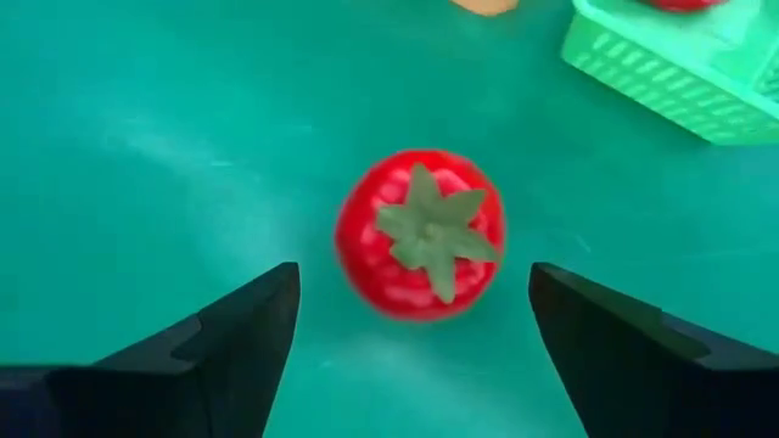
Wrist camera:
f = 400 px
A gripper closing on the red toy tomato at [420, 229] needs an opening of about 6.0 centimeters.
